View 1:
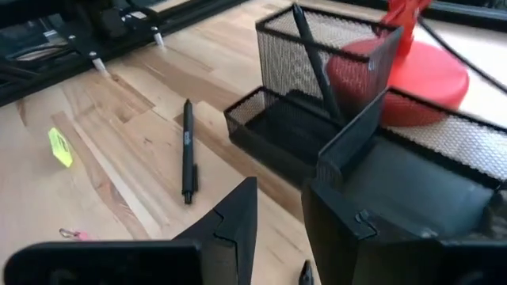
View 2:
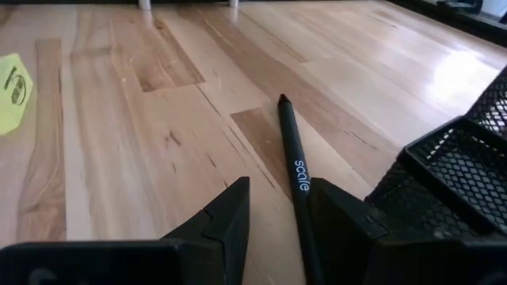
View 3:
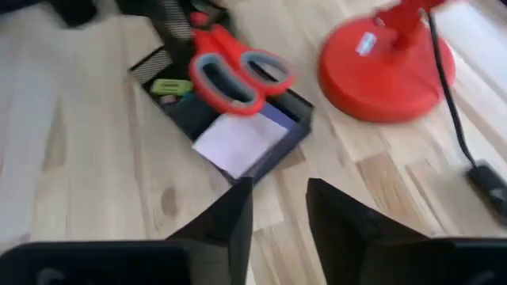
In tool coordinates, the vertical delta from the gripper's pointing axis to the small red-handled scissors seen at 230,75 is three centimetres up.
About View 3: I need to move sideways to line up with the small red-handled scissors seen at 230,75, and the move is four centimetres to the left.
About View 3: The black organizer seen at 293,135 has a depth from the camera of twenty-six centimetres.
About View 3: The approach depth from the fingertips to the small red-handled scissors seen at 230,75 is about fourteen centimetres.
